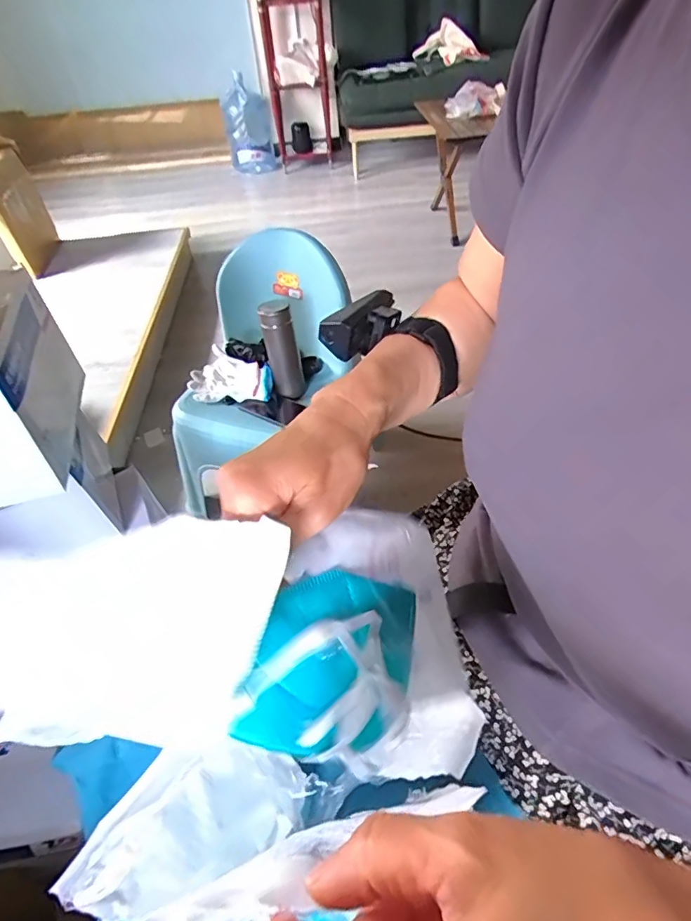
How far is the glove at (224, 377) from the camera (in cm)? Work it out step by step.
Edge pixels: (187, 383), (272, 383)
Actual span ≈ 18.1 cm
Span in the image = 272 - 187 = 85 px
Focal length ≈ 500 px
Depth = focal length · actual span / span in the image = 500 · 18.1 / 85 = 106.5 cm
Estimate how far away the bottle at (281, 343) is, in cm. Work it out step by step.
Edge pixels: (271, 300), (293, 399)
Actual span ≈ 20.5 cm
Span in the image = √((293 - 271)² + (399 - 300)²) = 101 px
Depth = focal length · actual span / span in the image = 500 · 20.5 / 101 = 101.5 cm
